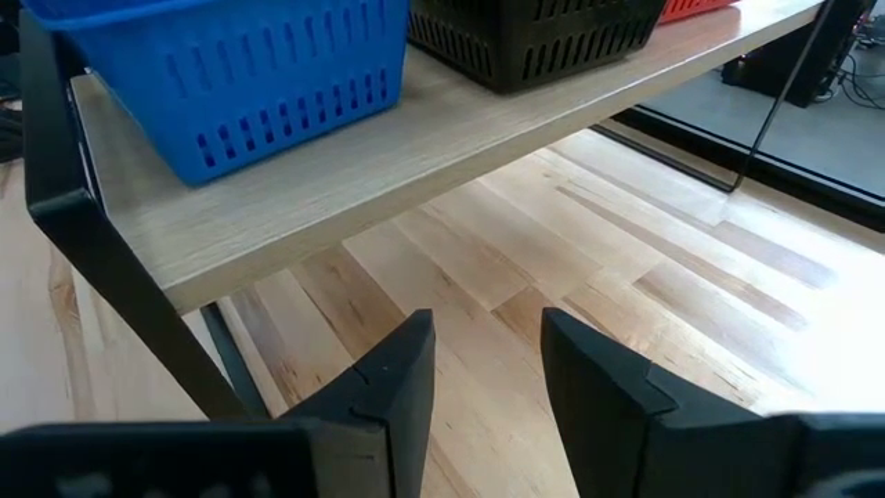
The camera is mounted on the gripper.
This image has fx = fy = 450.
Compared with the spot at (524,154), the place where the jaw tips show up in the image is lower.
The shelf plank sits 9.1 centimeters from the gripper's fingertips.
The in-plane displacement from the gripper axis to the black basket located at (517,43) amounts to 1.4 centimeters to the right and 7.0 centimeters up.
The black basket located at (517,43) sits 12.0 centimeters from the gripper's fingertips.
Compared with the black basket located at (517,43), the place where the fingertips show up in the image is lower.
